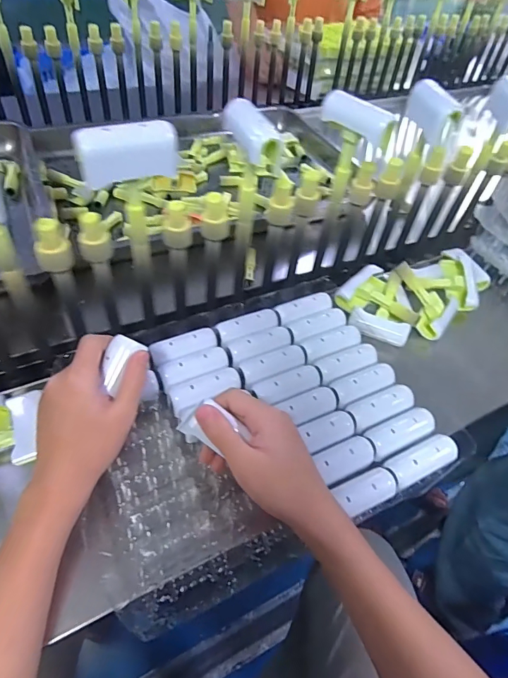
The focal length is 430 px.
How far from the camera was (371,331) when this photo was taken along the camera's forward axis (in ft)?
1.813

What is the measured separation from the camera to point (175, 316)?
50.8cm

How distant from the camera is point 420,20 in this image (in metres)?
1.054

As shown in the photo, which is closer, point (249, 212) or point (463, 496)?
point (249, 212)

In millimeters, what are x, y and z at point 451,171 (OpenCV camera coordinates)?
(258, -217, 555)

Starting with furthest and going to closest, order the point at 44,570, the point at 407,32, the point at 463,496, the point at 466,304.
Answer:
the point at 407,32, the point at 463,496, the point at 466,304, the point at 44,570

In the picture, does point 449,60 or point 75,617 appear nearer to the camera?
point 75,617

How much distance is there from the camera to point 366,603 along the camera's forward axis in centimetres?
31.3

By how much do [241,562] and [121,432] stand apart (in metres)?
0.150

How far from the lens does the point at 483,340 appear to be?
0.717 metres

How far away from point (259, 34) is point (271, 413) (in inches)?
35.62

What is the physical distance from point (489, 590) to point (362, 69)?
124.6 cm

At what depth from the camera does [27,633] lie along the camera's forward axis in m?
0.289

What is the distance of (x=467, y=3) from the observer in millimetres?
1075

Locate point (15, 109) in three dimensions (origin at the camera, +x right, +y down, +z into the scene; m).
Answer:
(-0.452, -0.433, 0.806)

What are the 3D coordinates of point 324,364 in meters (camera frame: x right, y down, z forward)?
(0.080, 0.029, 0.486)

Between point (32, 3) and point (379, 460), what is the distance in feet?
5.268

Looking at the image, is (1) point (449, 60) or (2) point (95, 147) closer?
(2) point (95, 147)

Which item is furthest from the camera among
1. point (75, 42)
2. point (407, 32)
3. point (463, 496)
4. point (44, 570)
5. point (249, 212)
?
point (407, 32)

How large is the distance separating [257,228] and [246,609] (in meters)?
0.954

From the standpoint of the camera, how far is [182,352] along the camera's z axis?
0.477 m

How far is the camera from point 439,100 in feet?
1.459

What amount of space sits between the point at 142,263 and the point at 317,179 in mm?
207
